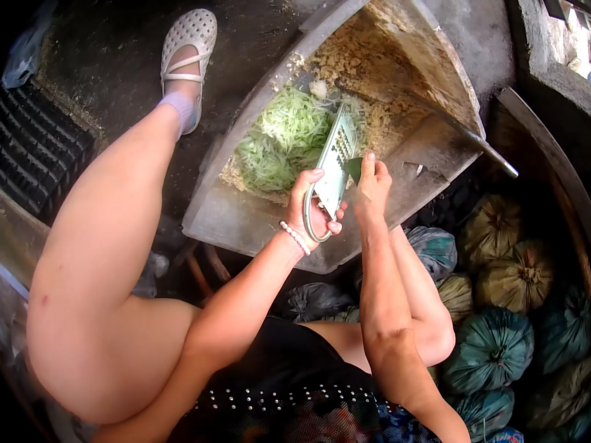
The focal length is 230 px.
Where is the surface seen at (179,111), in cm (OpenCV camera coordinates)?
(-16.7, -15.2, 26.3)

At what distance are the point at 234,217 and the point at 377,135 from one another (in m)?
0.353

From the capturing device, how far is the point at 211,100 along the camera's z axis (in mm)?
362

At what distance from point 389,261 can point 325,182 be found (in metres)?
0.155

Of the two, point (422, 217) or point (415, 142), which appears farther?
point (422, 217)

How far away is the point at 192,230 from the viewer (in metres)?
0.368

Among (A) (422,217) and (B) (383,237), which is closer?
(B) (383,237)

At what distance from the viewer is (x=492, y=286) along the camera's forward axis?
53.7cm

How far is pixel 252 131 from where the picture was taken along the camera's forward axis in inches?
15.33

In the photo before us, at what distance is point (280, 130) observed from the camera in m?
0.388

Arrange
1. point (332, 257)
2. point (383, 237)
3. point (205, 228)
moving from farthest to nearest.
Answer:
point (332, 257) → point (205, 228) → point (383, 237)

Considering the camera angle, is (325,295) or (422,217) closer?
(422,217)

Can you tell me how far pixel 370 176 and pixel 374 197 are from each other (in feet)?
0.116

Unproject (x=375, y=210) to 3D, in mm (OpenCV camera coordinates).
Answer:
(126, -16, 340)

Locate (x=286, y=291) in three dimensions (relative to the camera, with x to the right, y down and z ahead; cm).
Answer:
(-4.1, 31.3, 98.1)

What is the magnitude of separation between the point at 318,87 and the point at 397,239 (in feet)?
1.172

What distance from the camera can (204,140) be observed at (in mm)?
429

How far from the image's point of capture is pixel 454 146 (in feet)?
1.135

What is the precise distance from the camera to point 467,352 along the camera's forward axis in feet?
1.471

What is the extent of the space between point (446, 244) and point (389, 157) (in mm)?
427

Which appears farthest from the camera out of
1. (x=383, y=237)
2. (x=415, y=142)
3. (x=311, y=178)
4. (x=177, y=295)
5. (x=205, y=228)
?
(x=177, y=295)

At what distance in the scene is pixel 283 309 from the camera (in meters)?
0.961

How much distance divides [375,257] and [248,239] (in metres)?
0.242
